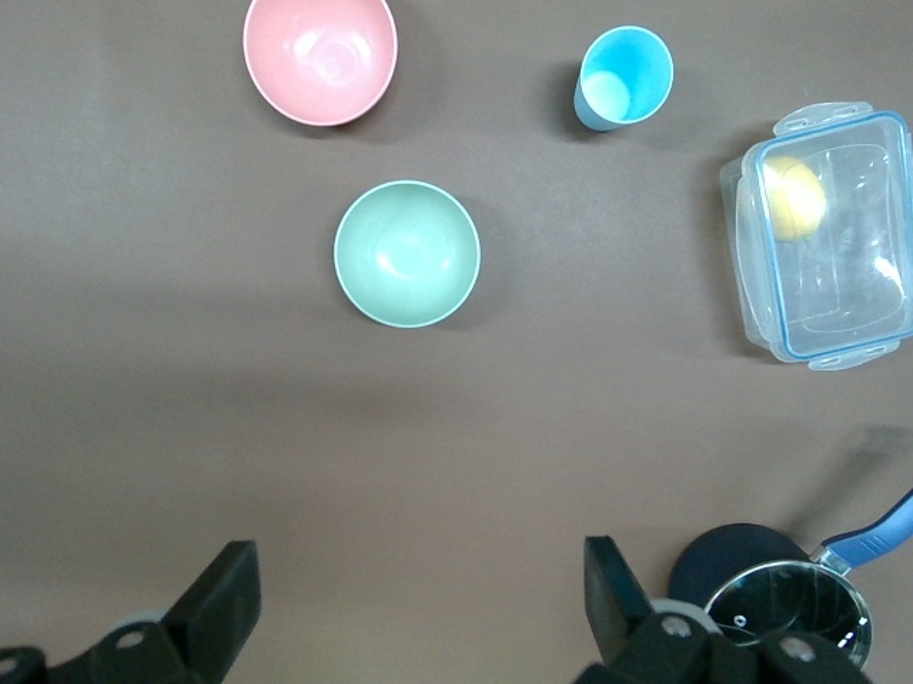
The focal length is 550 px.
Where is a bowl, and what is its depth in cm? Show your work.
Location: (407, 252)
Endpoints: (407, 180), (407, 327)
Size in pixels = 327 - 180 = 147 px
Real size: about 13.9 cm
Depth = focal length * real size / size in pixels = 550 * 13.9 / 147 = 52.0 cm
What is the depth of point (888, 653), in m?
0.638
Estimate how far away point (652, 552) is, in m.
0.619
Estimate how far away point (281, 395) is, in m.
0.587
